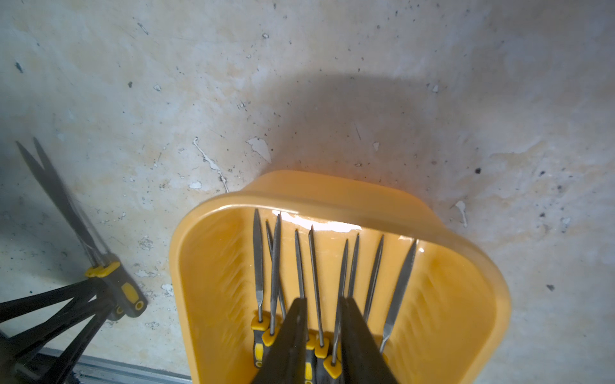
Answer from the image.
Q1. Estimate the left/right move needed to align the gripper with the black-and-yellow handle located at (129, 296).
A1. 19.2 cm left or so.

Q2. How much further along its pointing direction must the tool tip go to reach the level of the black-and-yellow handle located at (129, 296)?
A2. Still 8.5 cm.

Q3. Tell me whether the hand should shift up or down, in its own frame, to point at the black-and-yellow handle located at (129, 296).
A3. Move down.

